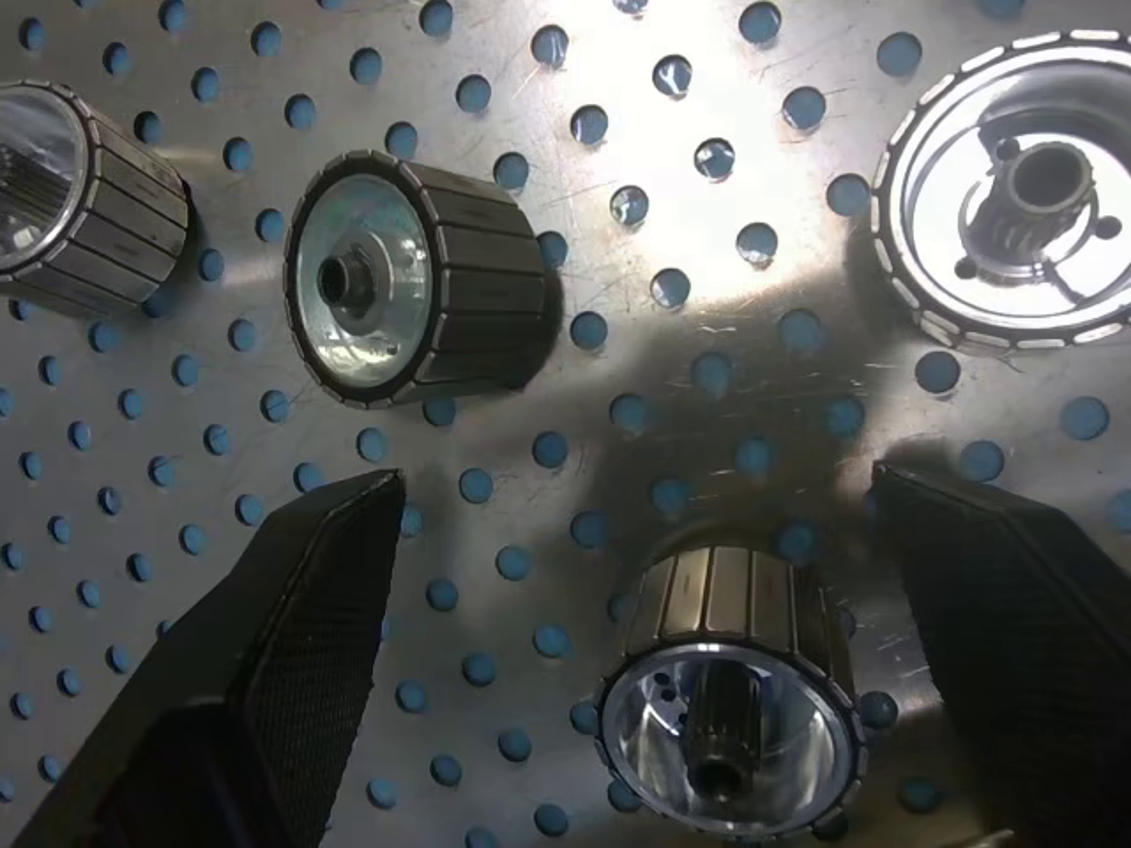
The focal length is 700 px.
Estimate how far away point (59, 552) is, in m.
0.153
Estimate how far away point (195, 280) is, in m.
0.136
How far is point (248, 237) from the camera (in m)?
0.132
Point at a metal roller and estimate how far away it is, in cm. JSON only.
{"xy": [92, 207], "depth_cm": 11.8}
